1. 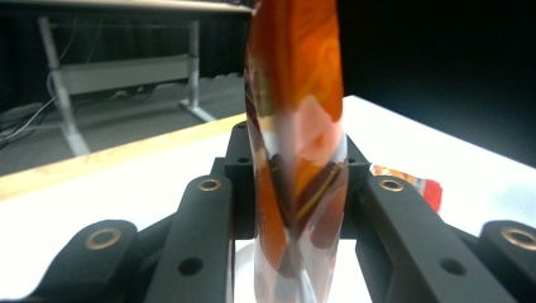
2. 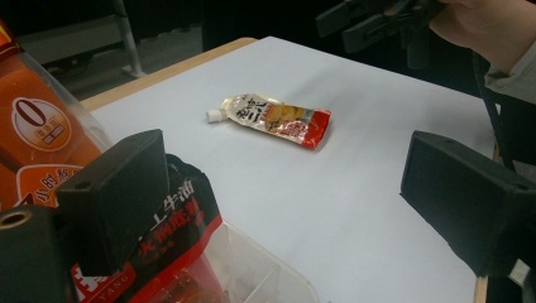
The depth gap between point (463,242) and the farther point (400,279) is 17 centimetres.
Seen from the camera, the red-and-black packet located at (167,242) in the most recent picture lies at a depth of 16 centimetres.
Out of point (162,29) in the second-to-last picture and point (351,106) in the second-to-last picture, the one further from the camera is point (162,29) in the second-to-last picture.
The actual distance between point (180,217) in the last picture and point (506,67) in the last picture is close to 39 centimetres.
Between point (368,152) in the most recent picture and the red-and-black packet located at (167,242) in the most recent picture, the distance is 29 centimetres.
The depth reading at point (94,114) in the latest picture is 40 centimetres.
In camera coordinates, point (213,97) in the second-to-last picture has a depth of 219 centimetres.
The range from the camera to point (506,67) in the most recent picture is 32 centimetres.
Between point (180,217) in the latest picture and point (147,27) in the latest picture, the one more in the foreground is point (180,217) in the latest picture.
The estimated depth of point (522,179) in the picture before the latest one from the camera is 46 centimetres.
